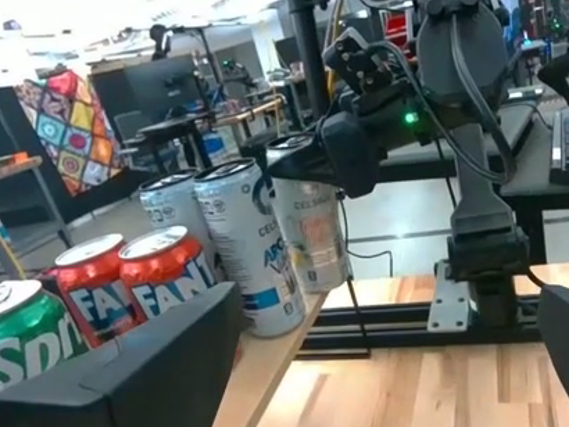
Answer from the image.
> To back off from the green can at (18,332), should the gripper head right or left in the camera's view?
1. right 2. left
1
> Which side of the canned beverage at (231,185) needs a block so the green can at (18,332) can't slide sideways into it, left or right, from the camera's view?
1. right 2. left
2
> If you spun the picture half a turn, which of the red can at (167,271) or the canned beverage at (231,185) would sit lower in the frame?
1. the red can 2. the canned beverage
2
> Suppose the image is mirrored across its horizontal midline. Is the red can at (167,271) then left or right of centre?
1. left 2. right
1
